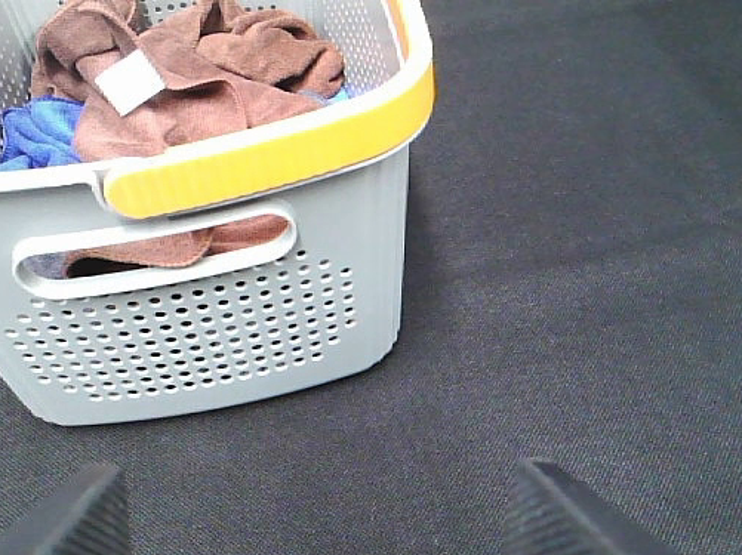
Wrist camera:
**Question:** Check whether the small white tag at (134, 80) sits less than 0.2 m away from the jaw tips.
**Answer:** no

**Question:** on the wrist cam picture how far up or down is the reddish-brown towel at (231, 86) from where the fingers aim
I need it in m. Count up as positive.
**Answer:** 0.048

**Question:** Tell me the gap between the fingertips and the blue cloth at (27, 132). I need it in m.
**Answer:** 0.443

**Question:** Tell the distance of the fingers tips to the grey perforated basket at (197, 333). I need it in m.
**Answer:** 0.259

